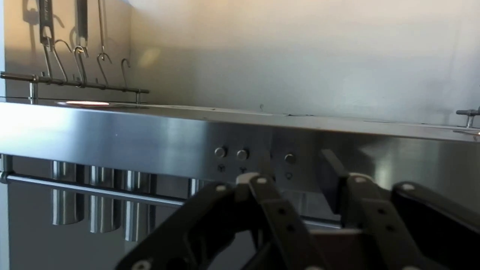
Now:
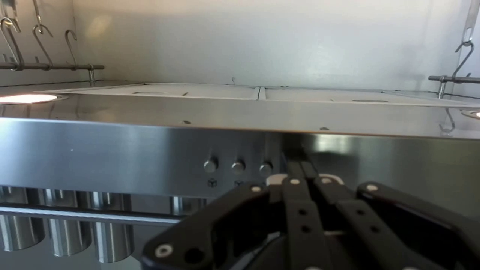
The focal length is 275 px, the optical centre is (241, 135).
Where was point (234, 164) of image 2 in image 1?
[239, 151]
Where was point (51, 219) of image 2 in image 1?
[92, 196]
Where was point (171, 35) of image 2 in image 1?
[208, 66]
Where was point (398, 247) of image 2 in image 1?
on the gripper
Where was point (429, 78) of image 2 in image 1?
[457, 112]
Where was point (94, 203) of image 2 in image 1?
[127, 185]
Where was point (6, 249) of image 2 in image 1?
[54, 222]
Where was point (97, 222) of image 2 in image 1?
[128, 201]
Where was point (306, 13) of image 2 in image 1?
[332, 49]
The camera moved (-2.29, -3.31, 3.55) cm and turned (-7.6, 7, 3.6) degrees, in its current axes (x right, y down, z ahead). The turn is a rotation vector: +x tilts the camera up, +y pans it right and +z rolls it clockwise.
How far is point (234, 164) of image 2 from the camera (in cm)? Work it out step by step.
In image 1: (239, 151)
Lens distortion: small
With the camera's turn undone = (239, 151) rotated by (7.6, -7, -3.6) degrees = (205, 116)
Shift in y = 116 - 164 = -48 px
Pixels from centre = 116 - 135 = -19 px
Depth = (focal length · move down - pixels from centre · move ahead) / shift = (275 · (-3.31) - (-19) · 3.55) / (-48) = (-910.25 - (-67.45)) / (-48) = -842.8 / (-48) = 17.6 cm
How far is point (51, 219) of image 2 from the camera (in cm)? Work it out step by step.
In image 1: (92, 196)
Lens distortion: small
With the camera's turn undone = (92, 196) rotated by (7.6, -7, -3.6) degrees = (53, 173)
Shift in y = 173 - 219 = -46 px
Pixels from centre = 173 - 135 = 38 px
Depth = (focal length · move down - pixels from centre · move ahead) / shift = (275 · (-3.31) - 38 · 3.55) / (-46) = (-910.25 - 134.9) / (-46) = -1045.15 / (-46) = 22.7 cm
